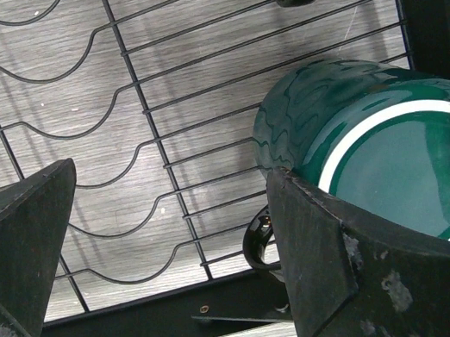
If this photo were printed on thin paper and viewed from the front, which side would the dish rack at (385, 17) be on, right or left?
right
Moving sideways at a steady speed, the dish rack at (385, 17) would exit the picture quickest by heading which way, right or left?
right
